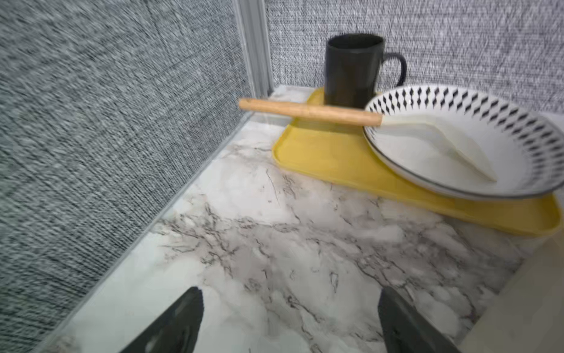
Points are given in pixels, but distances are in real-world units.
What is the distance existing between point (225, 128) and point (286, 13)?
0.806ft

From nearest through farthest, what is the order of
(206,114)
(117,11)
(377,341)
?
(377,341) < (117,11) < (206,114)

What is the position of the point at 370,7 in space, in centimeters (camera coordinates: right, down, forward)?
(14.4, -25.7, 33.3)

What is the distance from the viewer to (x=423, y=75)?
0.35m

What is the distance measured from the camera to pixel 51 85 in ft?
0.65

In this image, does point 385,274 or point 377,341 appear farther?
point 385,274

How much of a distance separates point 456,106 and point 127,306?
422 millimetres

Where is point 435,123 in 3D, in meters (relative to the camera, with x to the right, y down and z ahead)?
(0.199, -0.064, 0.260)

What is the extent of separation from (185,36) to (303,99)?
0.678ft

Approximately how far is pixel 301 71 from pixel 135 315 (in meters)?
0.45

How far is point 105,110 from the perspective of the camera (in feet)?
0.78

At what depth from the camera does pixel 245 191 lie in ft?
0.78

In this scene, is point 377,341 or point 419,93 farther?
point 419,93

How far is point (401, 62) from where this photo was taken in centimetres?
29.5

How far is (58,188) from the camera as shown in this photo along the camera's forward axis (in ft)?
0.70

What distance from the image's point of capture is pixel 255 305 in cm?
16.0

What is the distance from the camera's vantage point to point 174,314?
2.92 inches

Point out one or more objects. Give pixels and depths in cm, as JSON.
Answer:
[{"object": "wooden-handled spatula", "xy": [310, 110], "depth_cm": 25.7}, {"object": "patterned white plate", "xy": [512, 154], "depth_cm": 22.3}, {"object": "black mug", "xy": [351, 69], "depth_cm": 27.0}, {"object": "yellow tray", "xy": [329, 152], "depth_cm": 25.9}]
